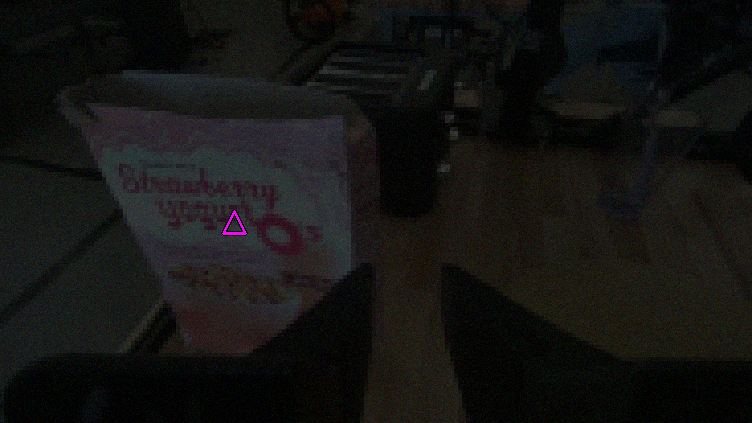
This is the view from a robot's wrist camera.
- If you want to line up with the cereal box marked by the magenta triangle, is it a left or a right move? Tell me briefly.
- Left, as far as I can tell.
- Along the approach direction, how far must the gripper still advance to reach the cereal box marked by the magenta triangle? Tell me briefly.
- 16.5 cm forward.
